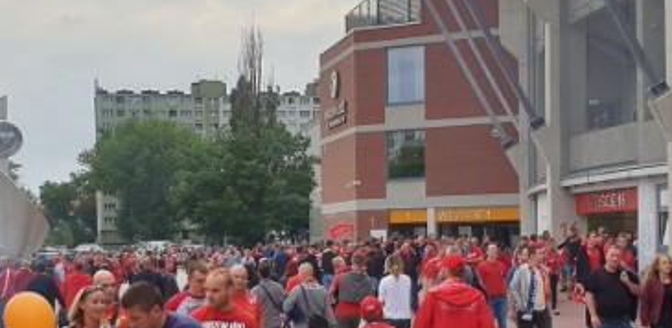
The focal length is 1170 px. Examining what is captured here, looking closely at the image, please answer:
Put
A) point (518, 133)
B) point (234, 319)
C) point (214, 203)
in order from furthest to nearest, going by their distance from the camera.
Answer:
1. point (214, 203)
2. point (518, 133)
3. point (234, 319)

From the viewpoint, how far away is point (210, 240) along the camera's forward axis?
63.3 m

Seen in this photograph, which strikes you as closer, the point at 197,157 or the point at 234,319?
the point at 234,319

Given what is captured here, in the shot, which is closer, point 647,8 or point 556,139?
point 647,8

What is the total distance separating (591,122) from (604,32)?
298 cm

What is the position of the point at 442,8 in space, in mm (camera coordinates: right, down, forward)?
(5109, -7460, 57279)

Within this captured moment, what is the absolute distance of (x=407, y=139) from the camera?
2318 inches

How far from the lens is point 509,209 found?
57.0 meters

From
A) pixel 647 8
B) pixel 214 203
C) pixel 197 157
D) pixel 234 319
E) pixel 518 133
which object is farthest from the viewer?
pixel 197 157

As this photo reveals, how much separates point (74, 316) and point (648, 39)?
2846 cm

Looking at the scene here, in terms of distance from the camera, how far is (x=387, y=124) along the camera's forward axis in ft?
194

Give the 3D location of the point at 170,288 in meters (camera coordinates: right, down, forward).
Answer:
(-2.36, 1.77, 16.42)

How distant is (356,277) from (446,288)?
5.77 m

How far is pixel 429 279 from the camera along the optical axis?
18.2m

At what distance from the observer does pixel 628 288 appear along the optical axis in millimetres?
13003

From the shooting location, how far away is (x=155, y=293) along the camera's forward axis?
589cm

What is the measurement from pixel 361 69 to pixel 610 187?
25.1 m

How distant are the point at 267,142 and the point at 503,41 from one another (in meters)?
18.7

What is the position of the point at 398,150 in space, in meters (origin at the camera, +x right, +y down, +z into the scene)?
(3.12, -0.67, 59.02)

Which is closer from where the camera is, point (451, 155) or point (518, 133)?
point (518, 133)

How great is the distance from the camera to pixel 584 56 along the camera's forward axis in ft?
129

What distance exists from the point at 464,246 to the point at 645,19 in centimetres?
1056

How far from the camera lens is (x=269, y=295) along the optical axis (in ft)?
44.7
